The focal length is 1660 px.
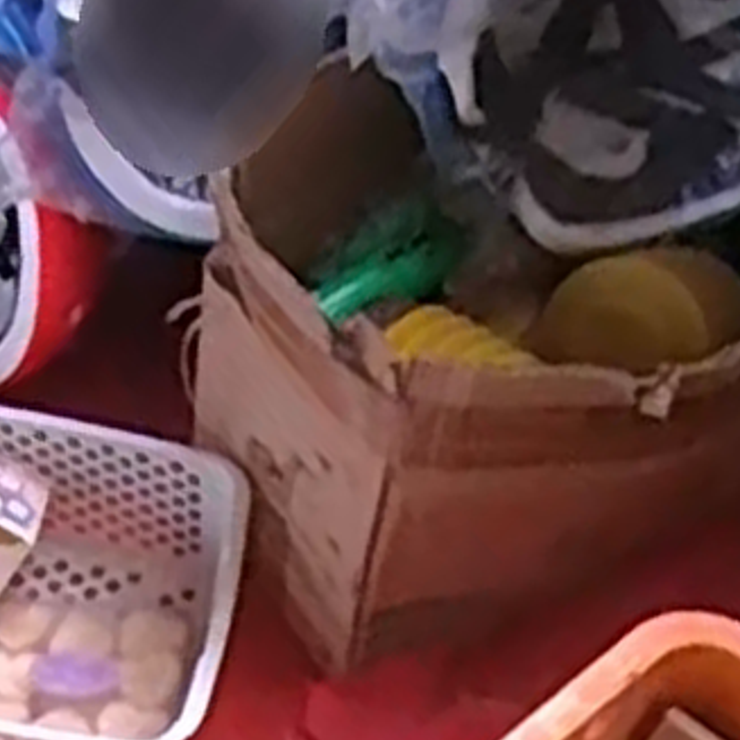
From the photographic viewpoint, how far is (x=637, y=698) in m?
0.632

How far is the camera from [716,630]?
633mm

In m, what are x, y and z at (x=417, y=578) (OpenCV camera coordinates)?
(0.025, 0.113, 0.905)

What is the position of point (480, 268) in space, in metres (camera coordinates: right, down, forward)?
(0.060, -0.055, 0.901)

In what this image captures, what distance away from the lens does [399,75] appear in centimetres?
83.2

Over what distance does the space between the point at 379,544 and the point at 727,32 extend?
0.328m

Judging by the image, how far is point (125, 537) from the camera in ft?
3.210

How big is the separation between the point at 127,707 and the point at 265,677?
84 mm

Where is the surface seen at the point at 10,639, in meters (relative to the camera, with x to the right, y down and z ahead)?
(-0.204, 0.152, 0.929)

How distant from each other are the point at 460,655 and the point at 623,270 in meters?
0.239

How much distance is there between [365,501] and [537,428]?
106 millimetres

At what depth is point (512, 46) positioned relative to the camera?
87.2cm

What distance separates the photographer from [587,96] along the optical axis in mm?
907

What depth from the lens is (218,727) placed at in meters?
0.914

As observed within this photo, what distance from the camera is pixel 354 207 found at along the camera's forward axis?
0.957 meters

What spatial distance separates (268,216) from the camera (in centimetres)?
90.2

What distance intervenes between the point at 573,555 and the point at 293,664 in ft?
0.549

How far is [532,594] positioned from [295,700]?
0.147 m
